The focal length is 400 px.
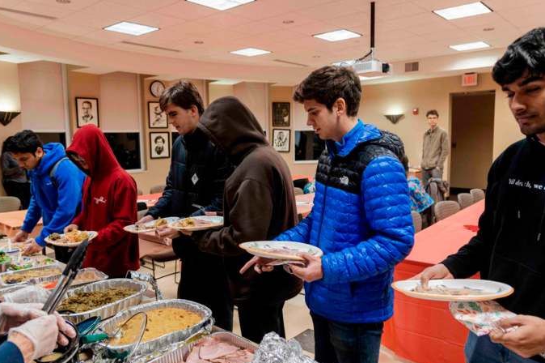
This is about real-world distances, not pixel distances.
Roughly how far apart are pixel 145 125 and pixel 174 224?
22.6 ft

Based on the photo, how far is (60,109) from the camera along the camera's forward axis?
276 inches

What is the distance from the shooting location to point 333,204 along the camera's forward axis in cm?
133

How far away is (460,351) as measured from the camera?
86.3 inches

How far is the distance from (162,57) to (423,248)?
6305mm

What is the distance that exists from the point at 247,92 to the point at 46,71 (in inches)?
166

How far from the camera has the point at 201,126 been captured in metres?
1.73

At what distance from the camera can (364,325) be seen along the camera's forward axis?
130 centimetres

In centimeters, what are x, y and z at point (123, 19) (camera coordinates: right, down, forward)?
(-184, -199, 490)

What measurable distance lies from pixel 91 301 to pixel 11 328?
1.99 feet

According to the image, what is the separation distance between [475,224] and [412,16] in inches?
117

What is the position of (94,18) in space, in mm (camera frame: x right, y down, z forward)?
(-2168, -1981, 4831)

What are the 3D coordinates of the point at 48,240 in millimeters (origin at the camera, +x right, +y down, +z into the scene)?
(-1134, 296, 2018)

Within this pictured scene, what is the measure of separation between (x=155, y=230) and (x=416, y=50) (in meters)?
6.80

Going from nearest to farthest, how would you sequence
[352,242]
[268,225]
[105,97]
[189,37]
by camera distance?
[352,242], [268,225], [189,37], [105,97]

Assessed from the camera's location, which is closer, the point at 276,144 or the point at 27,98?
the point at 27,98

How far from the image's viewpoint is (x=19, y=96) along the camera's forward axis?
637 cm

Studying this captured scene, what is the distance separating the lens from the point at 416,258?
2.36 m

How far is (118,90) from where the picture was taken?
7.75m

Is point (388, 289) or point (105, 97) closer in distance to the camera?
point (388, 289)

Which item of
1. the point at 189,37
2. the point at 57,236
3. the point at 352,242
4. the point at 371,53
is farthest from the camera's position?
the point at 189,37

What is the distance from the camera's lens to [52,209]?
2492 millimetres

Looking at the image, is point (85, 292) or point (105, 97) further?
point (105, 97)
